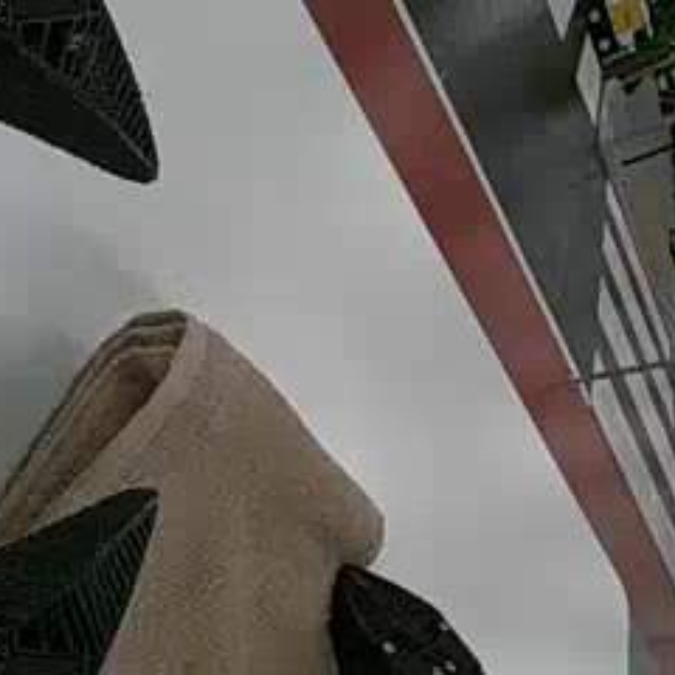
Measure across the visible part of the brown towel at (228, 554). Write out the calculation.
Real size ≈ 15.4 cm
Edges: (53, 415), (326, 633)
Size in pixels = √((326 - 53)² + (633 - 415)²) = 349 px
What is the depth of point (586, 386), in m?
3.739
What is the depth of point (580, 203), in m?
4.828
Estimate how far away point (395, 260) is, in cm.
48.1
